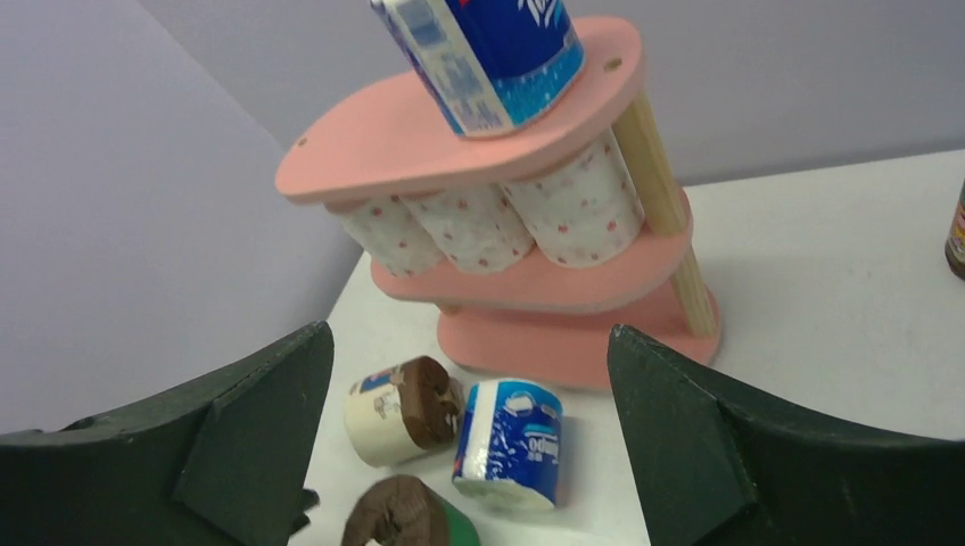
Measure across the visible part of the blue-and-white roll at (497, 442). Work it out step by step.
Physical span ≈ 10.4 cm
Endpoints: (460, 439), (558, 449)
Span in pixels = √((558 − 460)² + (449 − 439)²) = 99 px
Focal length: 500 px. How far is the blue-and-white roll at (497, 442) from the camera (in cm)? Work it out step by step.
Depth = focal length × physical span / span in pixels = 500 × 10.4 / 99 = 52.5 cm
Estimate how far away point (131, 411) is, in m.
0.082
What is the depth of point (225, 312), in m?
0.843
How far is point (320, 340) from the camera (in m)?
0.137
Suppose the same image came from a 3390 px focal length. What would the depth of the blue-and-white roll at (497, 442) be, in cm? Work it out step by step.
Depth = focal length × physical span / span in pixels = 3390 × 10.4 / 99 = 356.1 cm
